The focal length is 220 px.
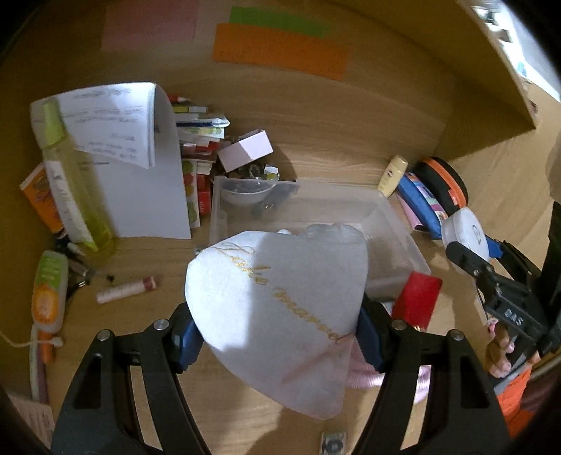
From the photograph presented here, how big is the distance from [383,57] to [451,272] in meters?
0.424

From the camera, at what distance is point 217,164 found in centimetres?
28.6

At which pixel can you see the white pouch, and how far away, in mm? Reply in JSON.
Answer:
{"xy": [281, 298], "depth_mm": 81}

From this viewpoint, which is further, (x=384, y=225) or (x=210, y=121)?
(x=384, y=225)

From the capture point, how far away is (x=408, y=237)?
251 mm

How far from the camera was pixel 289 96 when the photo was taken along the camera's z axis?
0.300m

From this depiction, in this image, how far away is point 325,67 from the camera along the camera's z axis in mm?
267

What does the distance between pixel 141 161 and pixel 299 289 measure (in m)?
0.163

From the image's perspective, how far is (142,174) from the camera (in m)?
0.210

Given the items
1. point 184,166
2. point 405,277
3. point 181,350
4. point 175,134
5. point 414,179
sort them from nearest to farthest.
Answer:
point 181,350 < point 175,134 < point 405,277 < point 184,166 < point 414,179

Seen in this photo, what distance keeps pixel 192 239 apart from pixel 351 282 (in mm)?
244

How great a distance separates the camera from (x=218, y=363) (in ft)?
0.586

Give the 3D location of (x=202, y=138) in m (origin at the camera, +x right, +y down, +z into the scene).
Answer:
(-0.083, -0.094, 0.208)

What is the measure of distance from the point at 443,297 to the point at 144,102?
0.470 m

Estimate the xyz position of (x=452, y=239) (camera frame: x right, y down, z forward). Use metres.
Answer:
(0.153, 0.012, 0.146)

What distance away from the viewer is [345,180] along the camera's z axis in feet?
1.464

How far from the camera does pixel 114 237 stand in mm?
251

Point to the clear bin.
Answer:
(316, 214)

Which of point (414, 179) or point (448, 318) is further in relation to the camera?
point (414, 179)
